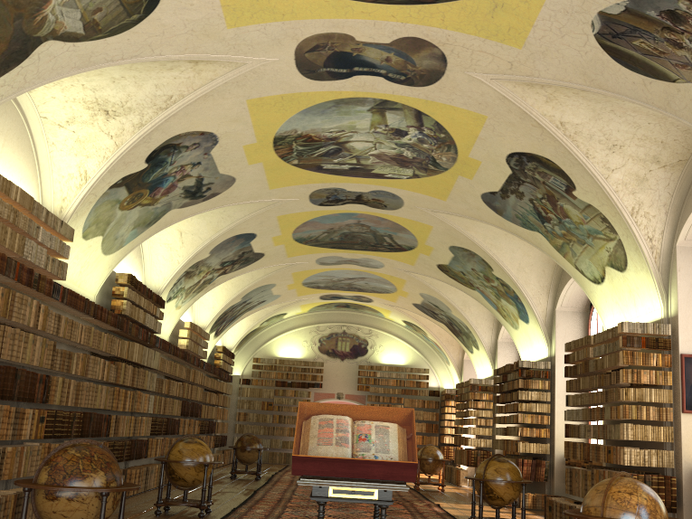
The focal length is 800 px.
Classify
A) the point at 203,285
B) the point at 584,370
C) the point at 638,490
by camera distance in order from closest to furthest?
1. the point at 638,490
2. the point at 584,370
3. the point at 203,285

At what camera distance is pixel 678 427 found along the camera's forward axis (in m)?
13.5

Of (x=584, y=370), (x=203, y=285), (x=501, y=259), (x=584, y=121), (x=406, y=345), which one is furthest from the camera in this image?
(x=406, y=345)

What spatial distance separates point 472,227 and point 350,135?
578 centimetres

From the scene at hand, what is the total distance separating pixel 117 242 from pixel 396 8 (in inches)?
337

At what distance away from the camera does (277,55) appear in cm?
1253

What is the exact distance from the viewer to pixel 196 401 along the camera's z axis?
3099 cm

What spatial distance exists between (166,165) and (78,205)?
1.95 meters

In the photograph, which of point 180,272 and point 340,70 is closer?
point 340,70

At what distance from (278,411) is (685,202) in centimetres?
2774

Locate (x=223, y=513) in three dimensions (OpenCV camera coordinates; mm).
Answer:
(-2360, 4905, 15609)

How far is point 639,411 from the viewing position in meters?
13.5

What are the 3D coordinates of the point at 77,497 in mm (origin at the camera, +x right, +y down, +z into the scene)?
(-2706, 2401, 8156)

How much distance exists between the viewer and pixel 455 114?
46.9 feet

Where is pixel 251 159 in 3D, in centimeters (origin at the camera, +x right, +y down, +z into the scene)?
(-198, -210, 1688)

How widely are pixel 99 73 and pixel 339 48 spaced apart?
3.73m

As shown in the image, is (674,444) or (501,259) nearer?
(674,444)

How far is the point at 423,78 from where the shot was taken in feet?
43.3

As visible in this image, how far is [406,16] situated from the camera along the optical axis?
11.4 meters

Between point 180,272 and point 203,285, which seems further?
point 203,285

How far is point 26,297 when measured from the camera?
1211cm

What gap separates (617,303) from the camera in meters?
16.3

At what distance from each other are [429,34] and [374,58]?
4.04ft
